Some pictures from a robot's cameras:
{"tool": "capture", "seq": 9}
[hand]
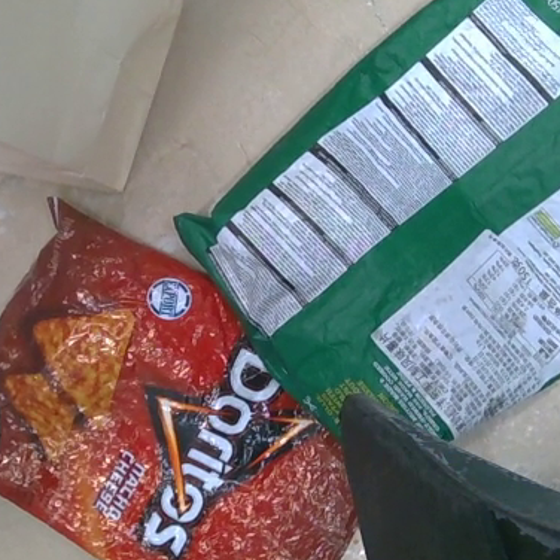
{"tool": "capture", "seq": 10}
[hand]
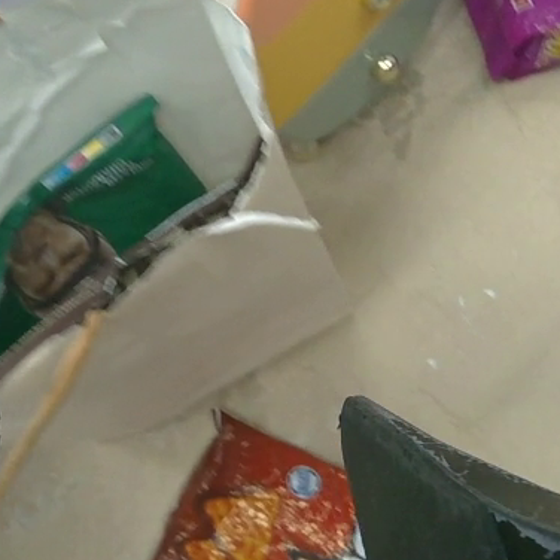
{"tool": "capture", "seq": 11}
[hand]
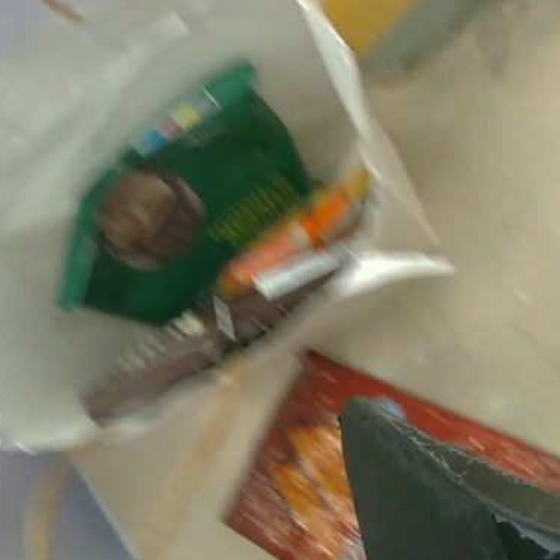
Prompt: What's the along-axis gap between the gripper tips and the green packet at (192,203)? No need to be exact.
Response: 0.27m.

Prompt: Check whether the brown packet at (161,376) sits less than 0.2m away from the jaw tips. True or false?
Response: True.

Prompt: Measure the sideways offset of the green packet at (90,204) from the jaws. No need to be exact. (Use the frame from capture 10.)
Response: 0.06m to the left.

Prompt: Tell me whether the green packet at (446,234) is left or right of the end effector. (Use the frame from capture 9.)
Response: Right.

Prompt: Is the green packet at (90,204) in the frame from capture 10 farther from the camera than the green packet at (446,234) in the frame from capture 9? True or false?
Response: True.

